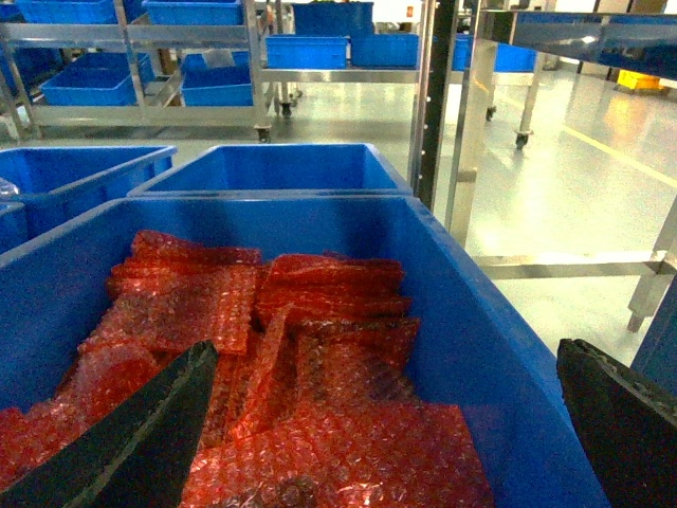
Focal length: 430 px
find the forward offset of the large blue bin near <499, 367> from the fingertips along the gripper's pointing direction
0.087 m
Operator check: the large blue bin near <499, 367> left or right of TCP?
right
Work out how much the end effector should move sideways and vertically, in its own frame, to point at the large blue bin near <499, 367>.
right 0.069 m, down 0.086 m
